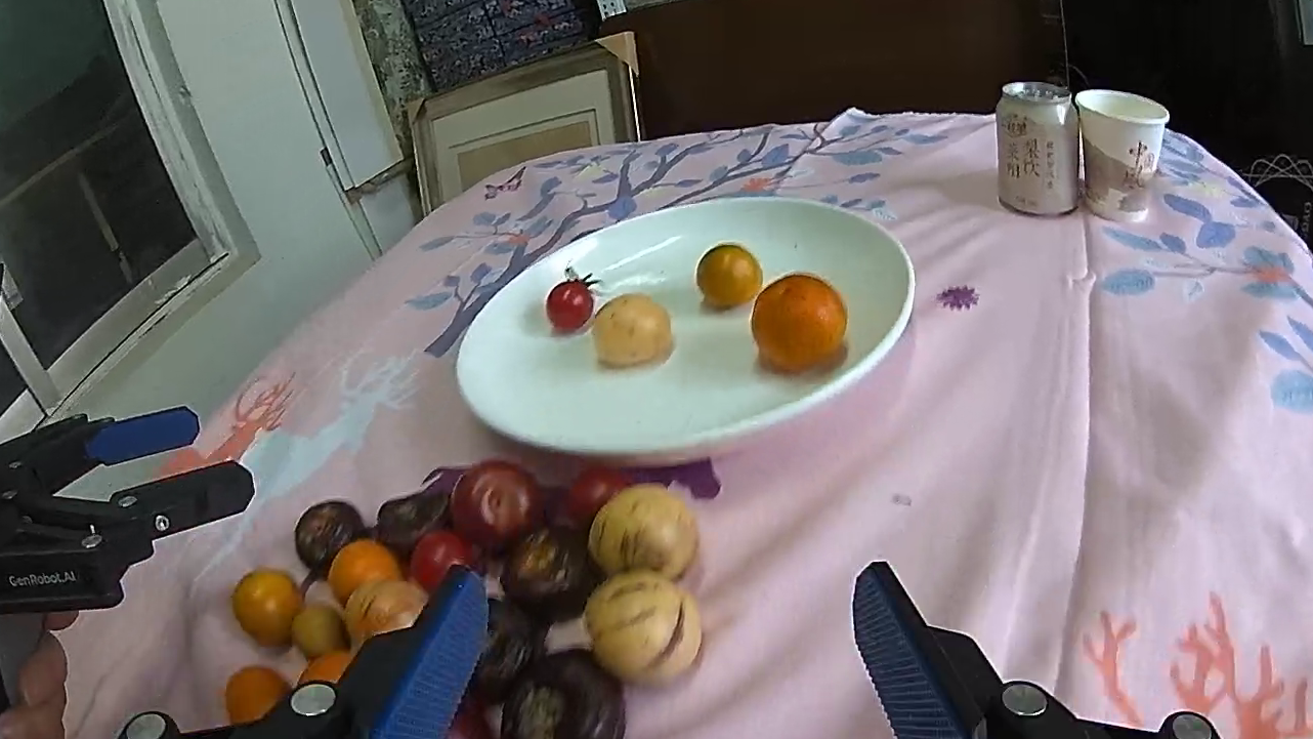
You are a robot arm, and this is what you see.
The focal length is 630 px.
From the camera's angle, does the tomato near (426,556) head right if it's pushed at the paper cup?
yes

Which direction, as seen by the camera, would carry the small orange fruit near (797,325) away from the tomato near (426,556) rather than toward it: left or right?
right

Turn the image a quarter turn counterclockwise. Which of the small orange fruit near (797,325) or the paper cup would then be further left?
the paper cup

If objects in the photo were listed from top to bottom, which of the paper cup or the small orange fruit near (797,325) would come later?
the small orange fruit

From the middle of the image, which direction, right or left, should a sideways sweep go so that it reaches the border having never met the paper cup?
left

